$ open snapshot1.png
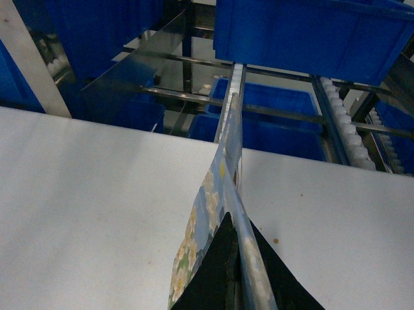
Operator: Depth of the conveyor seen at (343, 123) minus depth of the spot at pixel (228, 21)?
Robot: approximately -10 centimetres
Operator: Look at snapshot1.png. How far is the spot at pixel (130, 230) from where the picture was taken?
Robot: approximately 25 centimetres
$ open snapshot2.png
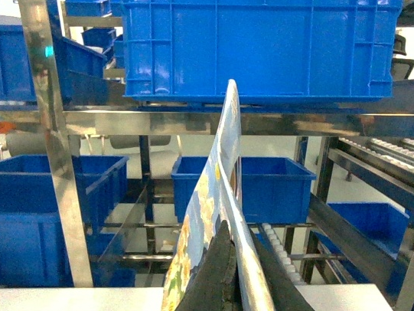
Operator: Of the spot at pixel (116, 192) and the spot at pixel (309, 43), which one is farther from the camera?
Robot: the spot at pixel (116, 192)
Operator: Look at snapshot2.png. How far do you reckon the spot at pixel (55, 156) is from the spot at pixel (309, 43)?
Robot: approximately 42 centimetres
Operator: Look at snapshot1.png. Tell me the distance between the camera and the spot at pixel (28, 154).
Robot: approximately 30 centimetres
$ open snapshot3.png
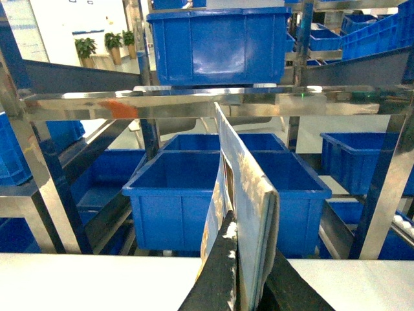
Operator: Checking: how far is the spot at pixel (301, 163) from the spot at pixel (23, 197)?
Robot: approximately 69 centimetres
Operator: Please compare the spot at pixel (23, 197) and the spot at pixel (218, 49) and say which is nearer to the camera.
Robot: the spot at pixel (23, 197)
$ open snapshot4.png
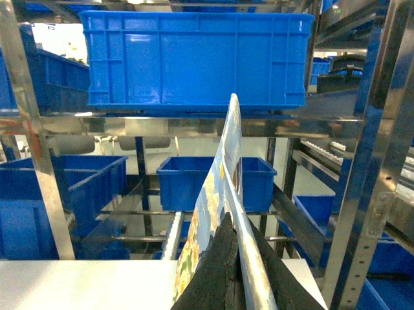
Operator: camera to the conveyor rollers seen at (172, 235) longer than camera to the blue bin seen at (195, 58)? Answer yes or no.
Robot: yes
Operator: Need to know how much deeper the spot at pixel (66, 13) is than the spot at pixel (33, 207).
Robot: approximately 30 centimetres
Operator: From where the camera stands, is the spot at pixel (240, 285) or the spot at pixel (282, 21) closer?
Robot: the spot at pixel (240, 285)
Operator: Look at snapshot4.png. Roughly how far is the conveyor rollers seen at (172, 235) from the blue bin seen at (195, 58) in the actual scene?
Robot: approximately 58 centimetres
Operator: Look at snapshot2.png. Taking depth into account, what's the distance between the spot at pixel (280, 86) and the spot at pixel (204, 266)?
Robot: approximately 41 centimetres
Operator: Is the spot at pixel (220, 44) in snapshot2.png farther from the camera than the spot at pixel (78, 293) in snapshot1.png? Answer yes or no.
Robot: yes
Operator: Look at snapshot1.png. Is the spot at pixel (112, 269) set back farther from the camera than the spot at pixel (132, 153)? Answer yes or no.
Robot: no
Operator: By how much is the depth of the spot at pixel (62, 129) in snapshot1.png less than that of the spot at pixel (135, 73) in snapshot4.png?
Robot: 14 centimetres
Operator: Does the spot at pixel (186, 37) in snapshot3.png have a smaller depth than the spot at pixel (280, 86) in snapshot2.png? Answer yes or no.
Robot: no
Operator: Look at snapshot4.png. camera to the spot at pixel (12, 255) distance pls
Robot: approximately 68 centimetres
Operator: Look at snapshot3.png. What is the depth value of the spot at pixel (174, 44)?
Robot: approximately 65 centimetres
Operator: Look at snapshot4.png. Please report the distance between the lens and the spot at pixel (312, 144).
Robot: approximately 123 centimetres
